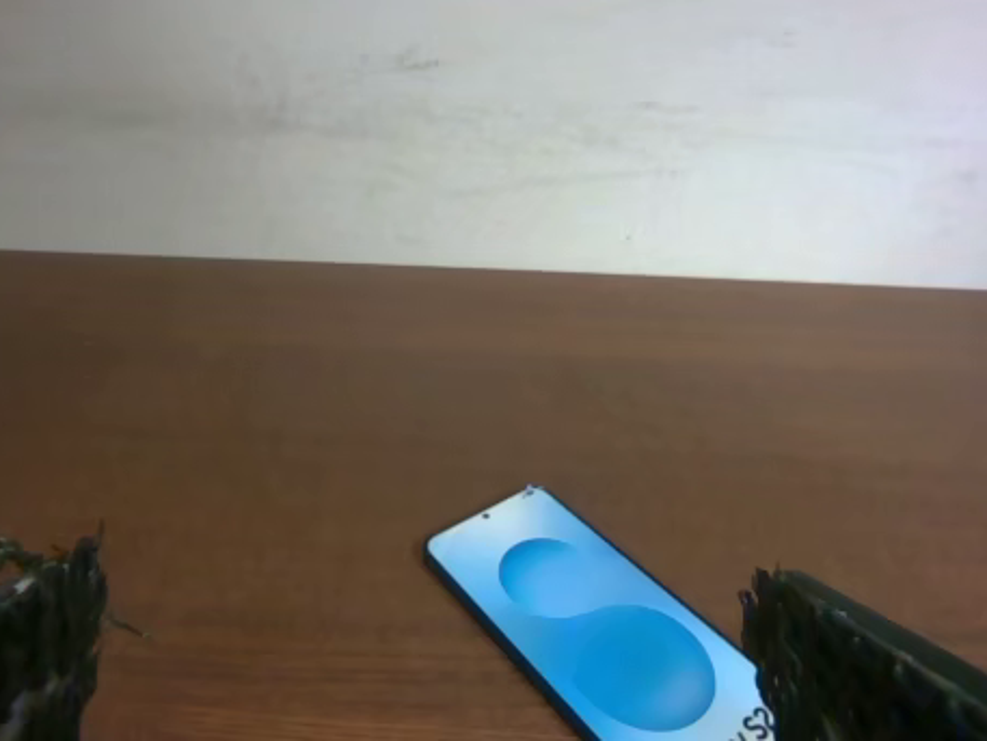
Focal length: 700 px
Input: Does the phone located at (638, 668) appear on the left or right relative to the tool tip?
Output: Right.
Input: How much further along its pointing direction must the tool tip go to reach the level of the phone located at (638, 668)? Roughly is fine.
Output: 12 centimeters.
